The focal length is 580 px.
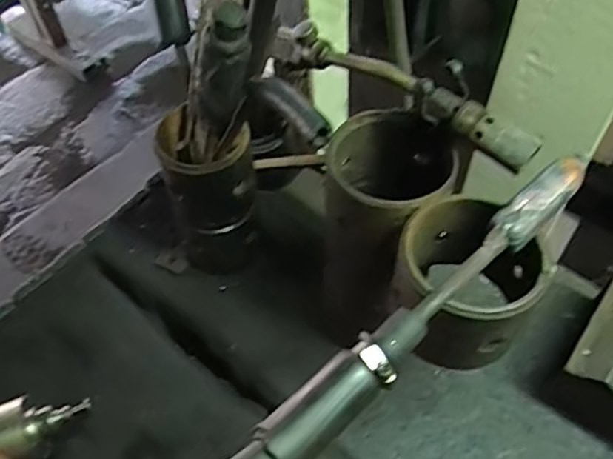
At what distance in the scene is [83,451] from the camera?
524 mm

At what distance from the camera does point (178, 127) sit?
50.9cm

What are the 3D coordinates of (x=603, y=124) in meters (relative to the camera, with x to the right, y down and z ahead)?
(0.308, -0.109, 0.603)

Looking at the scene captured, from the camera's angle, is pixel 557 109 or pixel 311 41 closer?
pixel 311 41

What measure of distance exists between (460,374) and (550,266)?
22.9 cm

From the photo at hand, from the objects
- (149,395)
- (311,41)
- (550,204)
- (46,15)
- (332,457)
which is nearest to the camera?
(550,204)

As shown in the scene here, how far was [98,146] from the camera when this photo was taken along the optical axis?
7.628ft

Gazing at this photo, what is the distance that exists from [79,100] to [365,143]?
2284mm

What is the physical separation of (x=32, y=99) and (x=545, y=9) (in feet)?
7.617

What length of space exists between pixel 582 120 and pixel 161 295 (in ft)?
1.577

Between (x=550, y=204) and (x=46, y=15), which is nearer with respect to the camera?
(x=550, y=204)

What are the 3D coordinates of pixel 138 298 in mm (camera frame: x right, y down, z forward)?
(-175, 72, 603)

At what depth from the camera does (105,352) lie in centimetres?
58.4

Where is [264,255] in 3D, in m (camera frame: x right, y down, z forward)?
(-0.044, 0.027, 0.610)

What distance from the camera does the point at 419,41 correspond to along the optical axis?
199.5cm

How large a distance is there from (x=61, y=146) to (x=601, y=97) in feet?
6.876

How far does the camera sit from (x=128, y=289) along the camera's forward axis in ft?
1.981

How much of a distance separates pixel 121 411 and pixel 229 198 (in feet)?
0.759

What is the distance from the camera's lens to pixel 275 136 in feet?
1.944

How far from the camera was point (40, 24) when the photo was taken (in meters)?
2.465

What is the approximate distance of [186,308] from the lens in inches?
23.78

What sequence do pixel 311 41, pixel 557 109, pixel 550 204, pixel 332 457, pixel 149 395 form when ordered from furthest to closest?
pixel 557 109, pixel 149 395, pixel 332 457, pixel 311 41, pixel 550 204

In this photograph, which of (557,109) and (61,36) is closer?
(557,109)
